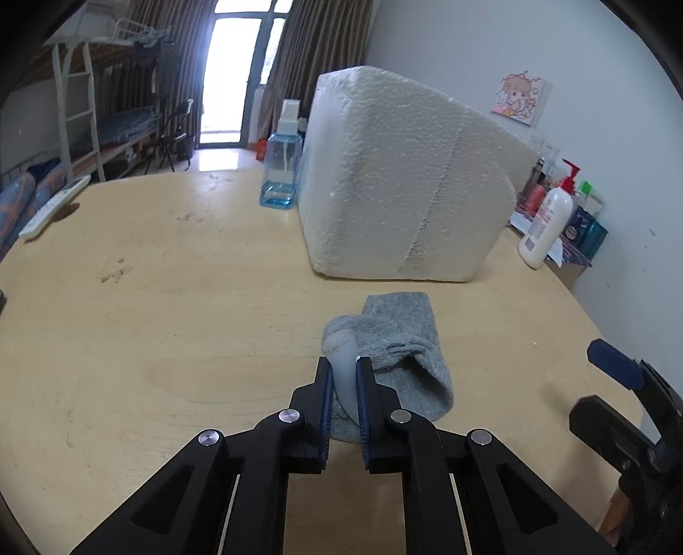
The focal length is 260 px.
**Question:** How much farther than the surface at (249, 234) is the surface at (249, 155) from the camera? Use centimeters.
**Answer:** 247.1

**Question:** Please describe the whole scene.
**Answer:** A black gripper reaches over a pale wooden table, with its jaws at a bunched-up grey fabric item. Behind it are a big white foam block, a clear blue spray bottle and a white bottle with a red pump. Further back are a bunk bed with a ladder, brown curtains and a bright glass door.

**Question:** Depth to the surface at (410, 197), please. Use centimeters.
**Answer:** 17.0

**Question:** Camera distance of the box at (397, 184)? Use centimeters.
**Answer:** 16.0

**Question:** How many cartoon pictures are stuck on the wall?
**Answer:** Just one.

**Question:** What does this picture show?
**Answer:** It shows a black gripper at a grey piece of fabric on a light wooden table in a room with a bunk bed.

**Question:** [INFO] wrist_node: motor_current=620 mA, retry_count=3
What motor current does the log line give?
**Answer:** The log line gives a motor current of 620 mA.

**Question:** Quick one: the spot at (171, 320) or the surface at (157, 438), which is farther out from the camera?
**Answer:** spot at (171, 320)

